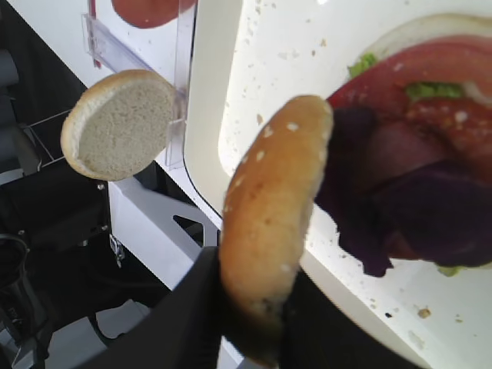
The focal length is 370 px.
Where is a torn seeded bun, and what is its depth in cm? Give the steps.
Position in the image: (115, 128)
Endpoints: (86, 176), (155, 73)
Size in the image = sqrt((155 - 86)^2 + (176 - 73)^2) = 124 px
Real size: about 8.6 cm
Distance = focal length * real size / size in the image = 370 * 8.6 / 124 = 25.7 cm
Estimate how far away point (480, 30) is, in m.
0.12
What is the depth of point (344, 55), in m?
0.17
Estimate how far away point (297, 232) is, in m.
0.08
